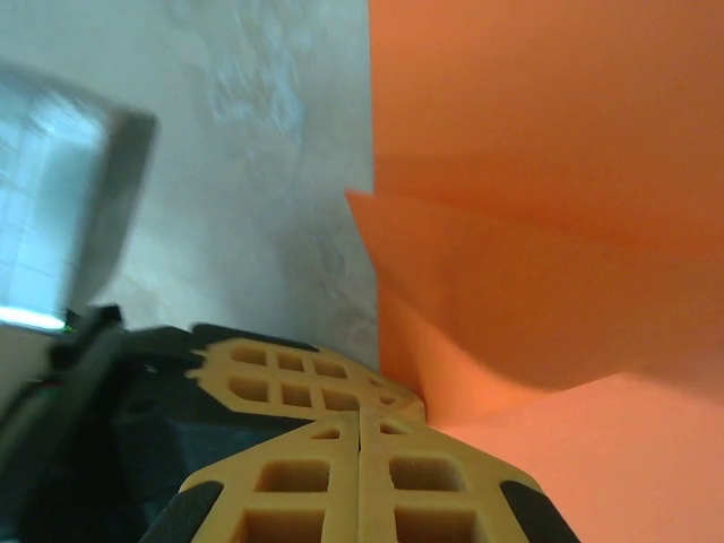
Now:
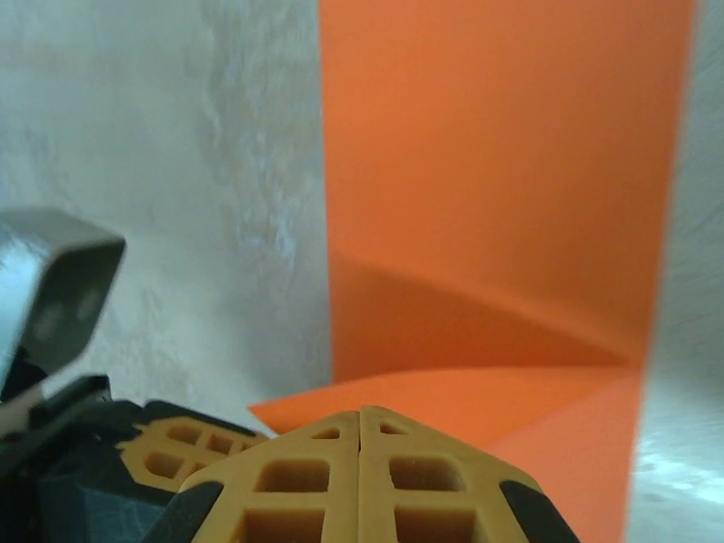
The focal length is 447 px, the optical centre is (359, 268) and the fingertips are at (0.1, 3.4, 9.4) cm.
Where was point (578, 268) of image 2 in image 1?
out of view
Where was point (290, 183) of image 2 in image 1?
[293, 11]
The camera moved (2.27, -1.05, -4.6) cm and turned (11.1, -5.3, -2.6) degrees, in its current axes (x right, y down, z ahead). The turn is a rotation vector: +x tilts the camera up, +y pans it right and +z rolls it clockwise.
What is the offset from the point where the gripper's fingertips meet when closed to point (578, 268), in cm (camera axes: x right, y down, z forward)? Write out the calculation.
Match in image 1: out of view, so can't triangulate
Depth by eye: about 10.4 cm
Right of the camera = (x - centre x) * depth / focal length = (578 - 359) * 10.4 / 447 = 5.1 cm
Down from the camera = (y - centre y) * depth / focal length = (268 - 268) * 10.4 / 447 = 0.0 cm
Offset = (right, down, depth) - fingertips = (5.1, 0.0, 10.4) - (0.1, 3.4, 9.4) = (5.0, -3.4, 1.0) cm
Between the fingers? no
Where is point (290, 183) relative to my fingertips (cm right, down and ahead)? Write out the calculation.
Match in image 1: (293, 11)
Lens distortion: small
Without the rotation = (293, 11) rotated by (-11.1, 5.3, 2.6) degrees = (347, 116)
Disparity in y = 116 - 183 = -67 px
Pixels from centre = 116 - 268 = -152 px
Depth = (focal length * move down - pixels from centre * move ahead) / disparity = (447 * (-1.05) - (-152) * (-4.6)) / (-67) = (-469.35 - 699.2) / (-67) = -1168.55 / (-67) = 17.4 cm
Right of the camera = (x - centre x) * depth / focal length = (290 - 359) * 17.4 / 447 = -2.7 cm
Down from the camera = (y - centre y) * depth / focal length = (183 - 268) * 17.4 / 447 = -3.3 cm
Offset = (right, down, depth) - fingertips = (-2.7, -3.3, 17.4) - (0.1, 3.4, 9.4) = (-2.8, -6.7, 8.0) cm
Between the fingers? no
